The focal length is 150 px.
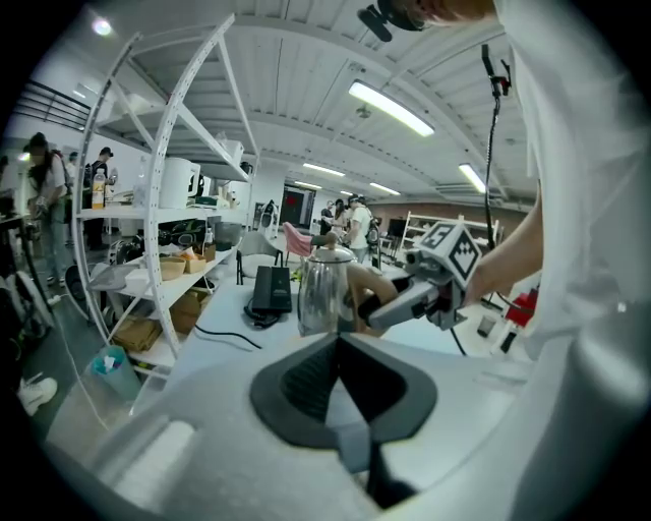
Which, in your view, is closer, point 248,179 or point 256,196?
point 248,179

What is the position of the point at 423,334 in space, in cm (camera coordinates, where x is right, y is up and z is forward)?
(31.4, -26.5, 45.8)

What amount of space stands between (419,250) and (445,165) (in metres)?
3.983

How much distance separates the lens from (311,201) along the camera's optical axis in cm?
485.9

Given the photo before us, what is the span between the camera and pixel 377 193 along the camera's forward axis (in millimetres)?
4953

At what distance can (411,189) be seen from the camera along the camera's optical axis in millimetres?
4519

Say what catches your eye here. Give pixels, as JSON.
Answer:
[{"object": "kettle", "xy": [324, 292]}]

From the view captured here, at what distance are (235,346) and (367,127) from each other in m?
3.329

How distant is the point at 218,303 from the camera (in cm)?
42.1

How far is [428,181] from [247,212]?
4465mm

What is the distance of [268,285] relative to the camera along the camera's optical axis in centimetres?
48.0

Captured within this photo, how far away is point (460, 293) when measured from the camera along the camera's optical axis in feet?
0.562

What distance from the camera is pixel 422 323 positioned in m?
0.525

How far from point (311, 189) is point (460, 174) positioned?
425.0 centimetres

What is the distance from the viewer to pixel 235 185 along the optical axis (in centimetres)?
447.3

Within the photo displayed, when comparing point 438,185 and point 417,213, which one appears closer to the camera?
point 438,185

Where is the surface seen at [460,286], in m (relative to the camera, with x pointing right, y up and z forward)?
(0.168, -0.037, 0.168)

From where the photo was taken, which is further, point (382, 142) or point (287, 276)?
point (382, 142)
